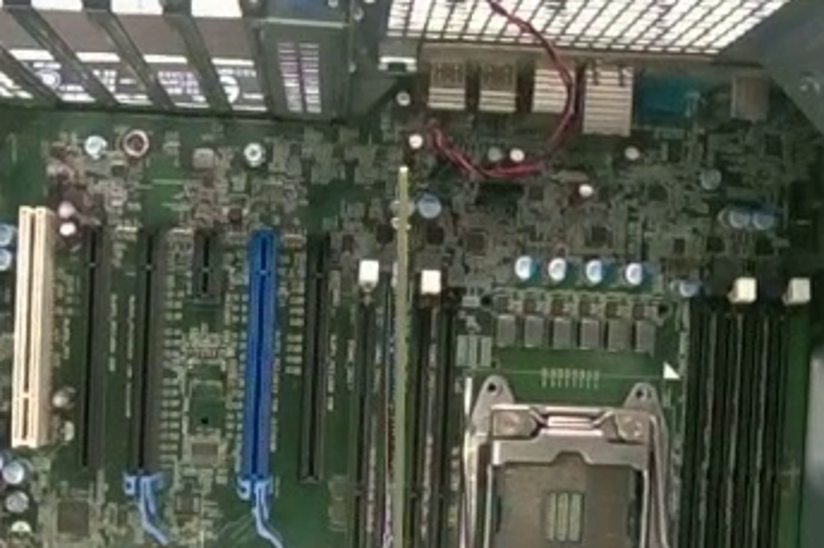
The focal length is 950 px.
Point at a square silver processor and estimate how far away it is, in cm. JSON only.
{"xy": [566, 525], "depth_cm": 35.3}
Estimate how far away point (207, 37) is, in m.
0.260
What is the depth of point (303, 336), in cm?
34.8
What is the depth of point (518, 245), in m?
0.352
